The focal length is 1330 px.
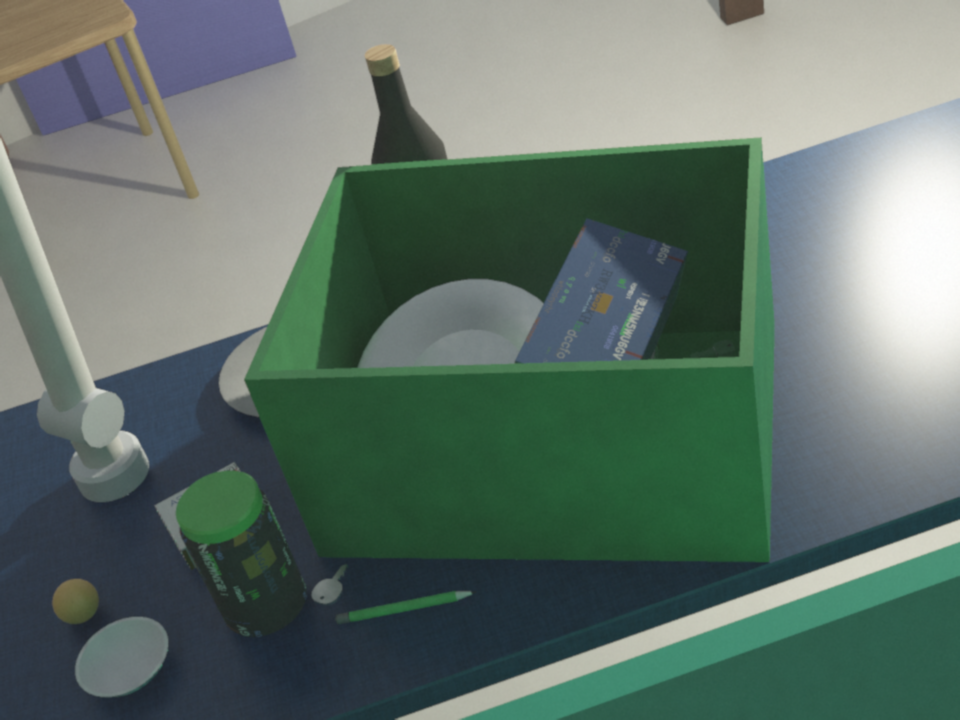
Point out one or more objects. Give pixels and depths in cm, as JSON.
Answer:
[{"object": "jar", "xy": [241, 553], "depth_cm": 107.8}, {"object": "ball", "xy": [75, 601], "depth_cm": 117.8}]

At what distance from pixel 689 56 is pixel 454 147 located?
1.999 feet

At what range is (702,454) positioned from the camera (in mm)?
1032

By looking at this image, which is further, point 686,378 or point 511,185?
point 511,185

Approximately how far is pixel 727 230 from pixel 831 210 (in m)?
0.253

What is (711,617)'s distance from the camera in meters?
1.943

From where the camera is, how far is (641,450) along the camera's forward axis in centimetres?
104.1

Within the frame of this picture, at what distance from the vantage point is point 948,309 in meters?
1.288

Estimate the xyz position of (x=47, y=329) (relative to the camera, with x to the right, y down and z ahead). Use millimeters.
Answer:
(-391, -28, 1205)

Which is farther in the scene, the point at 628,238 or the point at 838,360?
the point at 838,360

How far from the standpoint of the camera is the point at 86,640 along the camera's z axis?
1187 mm

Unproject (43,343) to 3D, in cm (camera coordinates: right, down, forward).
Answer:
(-39.7, -1.5, 121.2)

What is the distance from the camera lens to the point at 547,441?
1052mm

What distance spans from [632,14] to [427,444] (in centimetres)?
251.1

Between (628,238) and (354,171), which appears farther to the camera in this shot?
(354,171)

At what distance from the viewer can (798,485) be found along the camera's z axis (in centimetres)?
115.9

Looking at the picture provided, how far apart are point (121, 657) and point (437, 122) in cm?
217.1

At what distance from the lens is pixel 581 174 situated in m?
1.226
